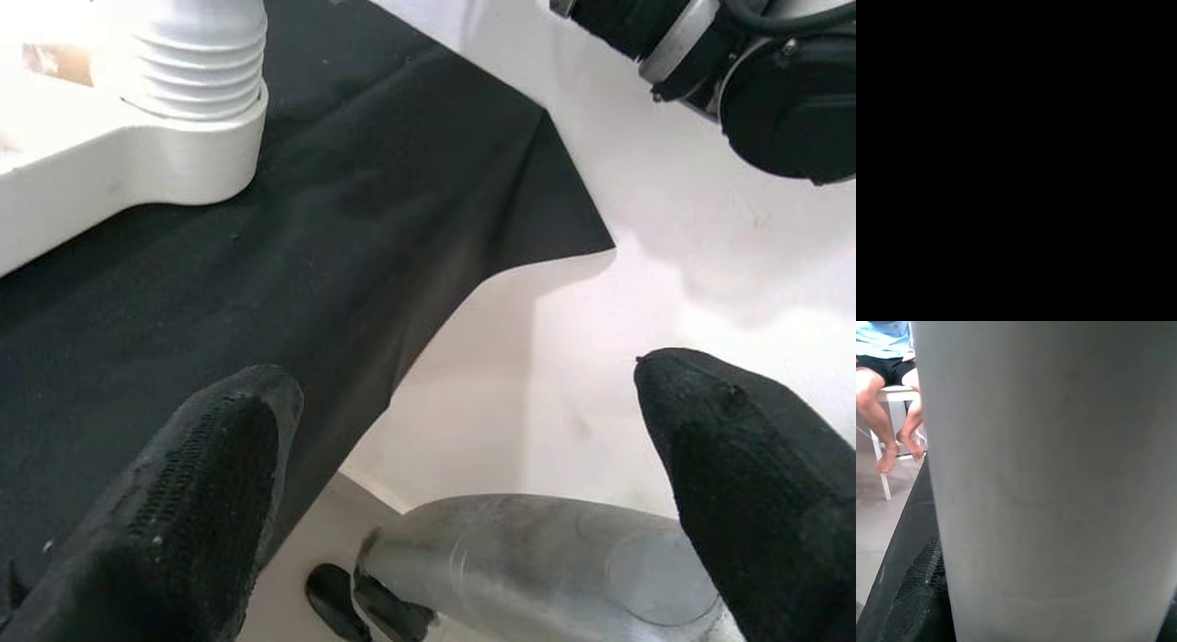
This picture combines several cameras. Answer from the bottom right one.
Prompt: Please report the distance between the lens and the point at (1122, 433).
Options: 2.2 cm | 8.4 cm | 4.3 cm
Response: 4.3 cm

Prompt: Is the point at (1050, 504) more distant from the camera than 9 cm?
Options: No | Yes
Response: No

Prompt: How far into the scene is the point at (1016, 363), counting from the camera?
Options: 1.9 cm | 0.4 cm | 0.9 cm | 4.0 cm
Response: 4.0 cm

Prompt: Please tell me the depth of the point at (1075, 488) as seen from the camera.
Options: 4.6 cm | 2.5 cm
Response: 4.6 cm

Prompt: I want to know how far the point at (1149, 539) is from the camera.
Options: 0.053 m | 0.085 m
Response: 0.053 m

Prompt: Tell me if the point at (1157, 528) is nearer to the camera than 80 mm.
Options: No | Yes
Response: Yes

